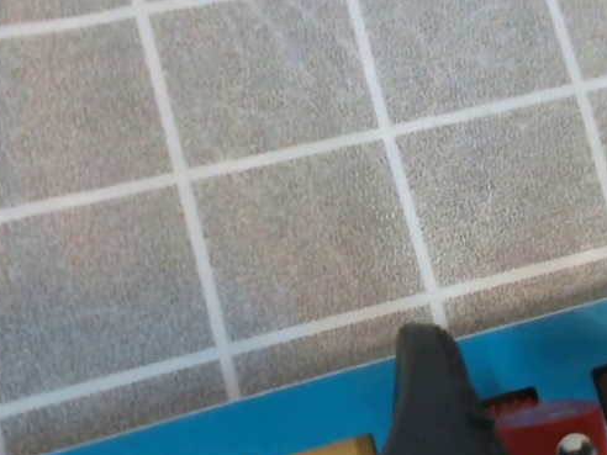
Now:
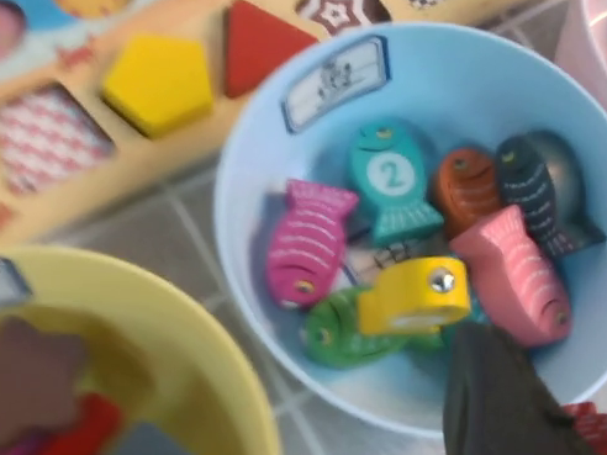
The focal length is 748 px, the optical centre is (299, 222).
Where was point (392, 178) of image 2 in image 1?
out of view
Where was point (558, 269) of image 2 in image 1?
out of view
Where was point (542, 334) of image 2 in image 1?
out of view
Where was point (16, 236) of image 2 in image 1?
out of view
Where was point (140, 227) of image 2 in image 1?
out of view
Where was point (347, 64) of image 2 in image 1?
out of view
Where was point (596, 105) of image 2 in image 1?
out of view
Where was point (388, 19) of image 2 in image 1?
out of view
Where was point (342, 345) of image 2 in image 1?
out of view
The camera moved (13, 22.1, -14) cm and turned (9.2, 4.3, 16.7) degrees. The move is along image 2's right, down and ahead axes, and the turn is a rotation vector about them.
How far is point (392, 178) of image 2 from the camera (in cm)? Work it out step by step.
Match in image 1: out of view, so can't triangulate
Depth ≈ 23.8 cm
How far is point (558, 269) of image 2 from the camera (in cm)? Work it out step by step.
Match in image 1: out of view, so can't triangulate
Depth ≈ 22.8 cm
